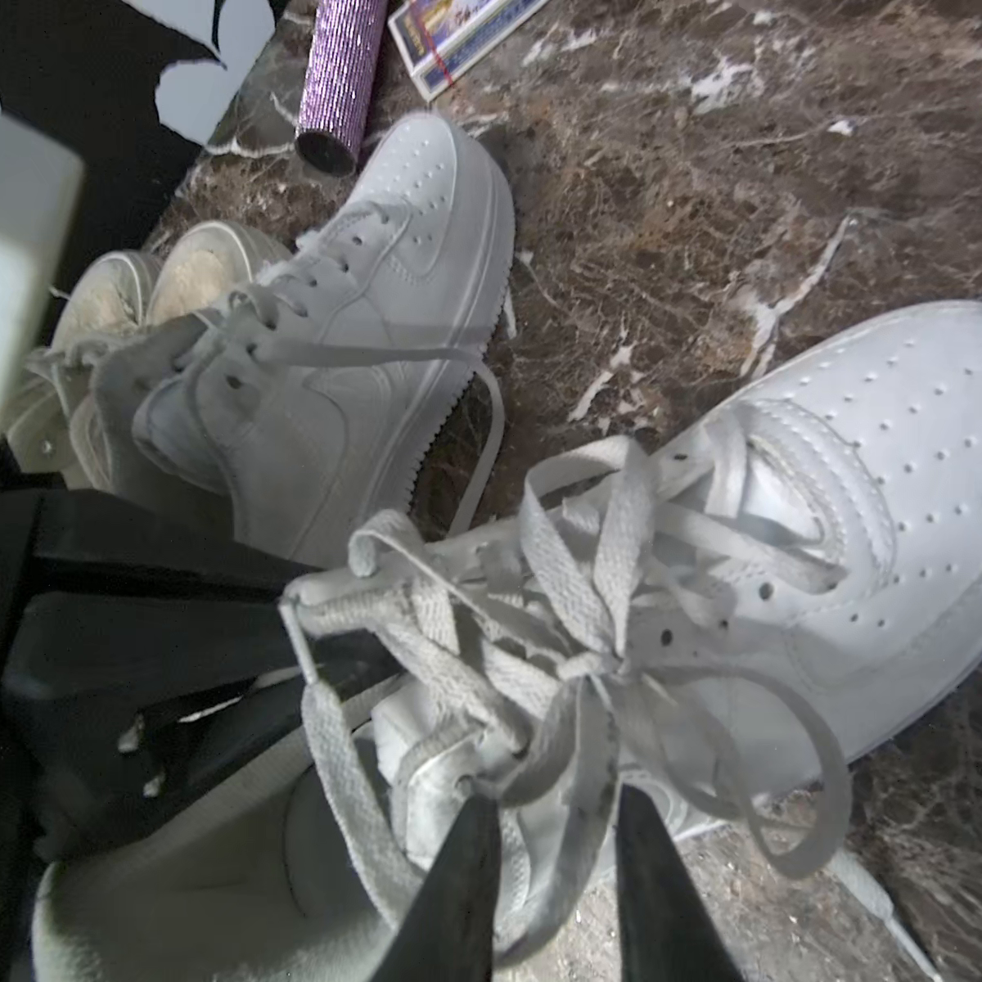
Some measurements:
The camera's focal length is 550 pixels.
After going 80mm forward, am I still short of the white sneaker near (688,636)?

No

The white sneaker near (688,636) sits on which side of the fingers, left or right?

right

